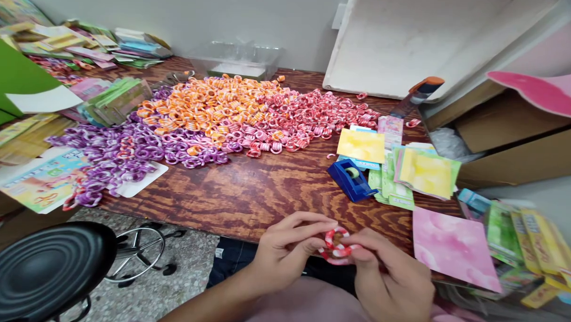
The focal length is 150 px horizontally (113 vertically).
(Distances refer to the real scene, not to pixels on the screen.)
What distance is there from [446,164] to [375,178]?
0.242 m

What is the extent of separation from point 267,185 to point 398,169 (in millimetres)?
402

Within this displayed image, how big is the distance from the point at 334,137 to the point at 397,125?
0.299 m

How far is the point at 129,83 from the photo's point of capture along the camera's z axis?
1.724 ft

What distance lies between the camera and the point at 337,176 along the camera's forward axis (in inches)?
18.35

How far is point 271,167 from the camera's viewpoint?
497 mm

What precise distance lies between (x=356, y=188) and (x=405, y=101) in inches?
23.06

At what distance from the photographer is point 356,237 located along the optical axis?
0.165 meters

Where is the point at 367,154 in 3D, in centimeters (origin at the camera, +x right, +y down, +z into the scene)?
(27.1, -2.9, 51.3)

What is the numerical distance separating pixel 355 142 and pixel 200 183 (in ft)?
1.800

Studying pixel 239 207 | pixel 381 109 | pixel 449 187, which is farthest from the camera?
pixel 381 109

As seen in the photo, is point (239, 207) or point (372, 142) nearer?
point (239, 207)

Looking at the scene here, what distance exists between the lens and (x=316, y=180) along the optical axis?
0.479 meters

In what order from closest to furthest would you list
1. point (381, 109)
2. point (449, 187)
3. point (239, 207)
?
point (239, 207) < point (449, 187) < point (381, 109)

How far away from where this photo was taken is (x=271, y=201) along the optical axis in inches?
16.62

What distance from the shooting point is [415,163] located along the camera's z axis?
19.26 inches

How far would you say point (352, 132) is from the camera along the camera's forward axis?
588mm

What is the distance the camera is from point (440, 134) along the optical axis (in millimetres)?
632

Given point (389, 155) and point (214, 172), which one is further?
point (389, 155)

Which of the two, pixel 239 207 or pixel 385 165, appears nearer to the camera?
pixel 239 207

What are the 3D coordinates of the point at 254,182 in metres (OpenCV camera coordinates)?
(-0.099, 0.090, 0.458)

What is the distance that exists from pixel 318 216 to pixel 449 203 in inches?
21.01

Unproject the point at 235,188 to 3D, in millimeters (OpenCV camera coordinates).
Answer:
(-152, 111, 439)
